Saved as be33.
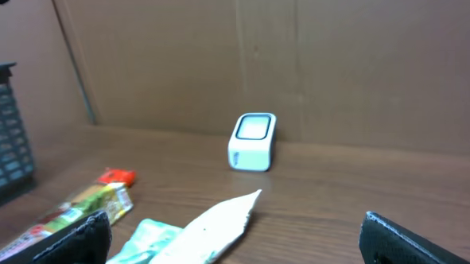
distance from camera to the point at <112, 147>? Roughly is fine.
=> approx. 780 mm
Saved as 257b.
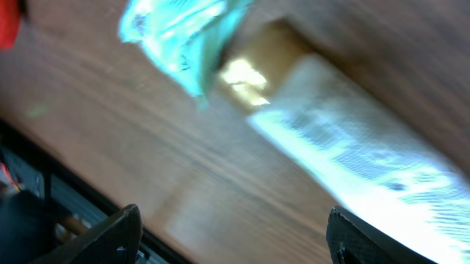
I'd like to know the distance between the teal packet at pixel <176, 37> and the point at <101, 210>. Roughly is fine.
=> approx. 285 mm
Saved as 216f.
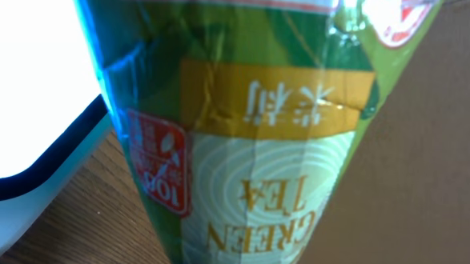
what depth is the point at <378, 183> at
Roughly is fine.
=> approx. 280 mm
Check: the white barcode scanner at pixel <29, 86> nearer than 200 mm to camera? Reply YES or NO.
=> YES
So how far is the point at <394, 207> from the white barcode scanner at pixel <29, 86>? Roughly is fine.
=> approx. 353 mm
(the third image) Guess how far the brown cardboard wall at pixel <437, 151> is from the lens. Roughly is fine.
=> approx. 235 mm
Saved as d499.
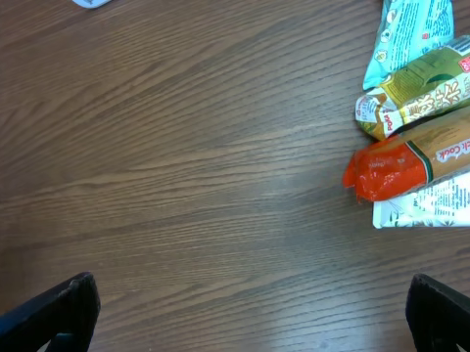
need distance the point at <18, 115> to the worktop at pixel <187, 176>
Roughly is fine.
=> approx. 273 mm
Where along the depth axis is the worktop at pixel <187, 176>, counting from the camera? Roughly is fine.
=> approx. 401 mm
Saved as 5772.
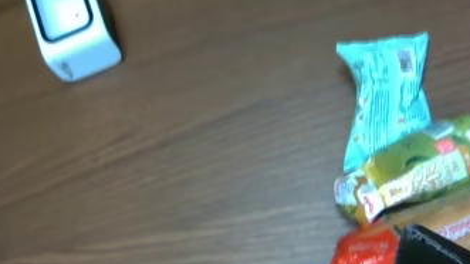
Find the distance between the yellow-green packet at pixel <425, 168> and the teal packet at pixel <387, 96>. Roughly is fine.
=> approx. 83 mm
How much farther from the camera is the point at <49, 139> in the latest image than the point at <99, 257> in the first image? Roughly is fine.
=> 482 mm
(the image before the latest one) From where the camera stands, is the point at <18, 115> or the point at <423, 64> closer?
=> the point at <423, 64>
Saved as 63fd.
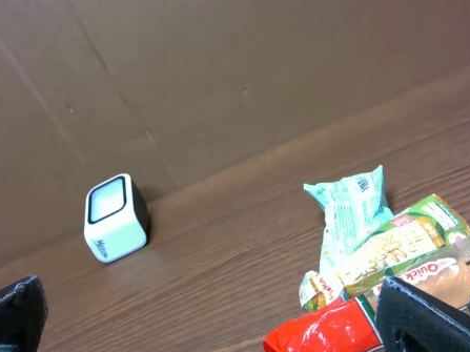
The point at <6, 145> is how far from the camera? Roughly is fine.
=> approx. 630 mm
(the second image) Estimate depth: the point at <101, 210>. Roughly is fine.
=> approx. 319 mm
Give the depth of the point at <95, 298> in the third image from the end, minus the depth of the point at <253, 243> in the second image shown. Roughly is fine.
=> -153 mm
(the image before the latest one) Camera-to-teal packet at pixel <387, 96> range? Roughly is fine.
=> approx. 467 mm
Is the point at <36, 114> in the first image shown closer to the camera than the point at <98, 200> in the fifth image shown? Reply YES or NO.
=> NO
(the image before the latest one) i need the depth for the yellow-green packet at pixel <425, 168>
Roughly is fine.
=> approx. 414 mm
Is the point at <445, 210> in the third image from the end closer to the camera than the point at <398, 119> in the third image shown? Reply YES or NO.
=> NO
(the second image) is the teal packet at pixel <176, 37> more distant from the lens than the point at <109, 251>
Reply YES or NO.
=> YES
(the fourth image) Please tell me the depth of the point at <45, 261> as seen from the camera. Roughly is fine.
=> approx. 473 mm
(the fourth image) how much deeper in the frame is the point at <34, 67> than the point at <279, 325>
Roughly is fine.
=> approx. 70 mm
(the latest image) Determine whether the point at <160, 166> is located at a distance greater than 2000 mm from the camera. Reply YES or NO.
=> NO
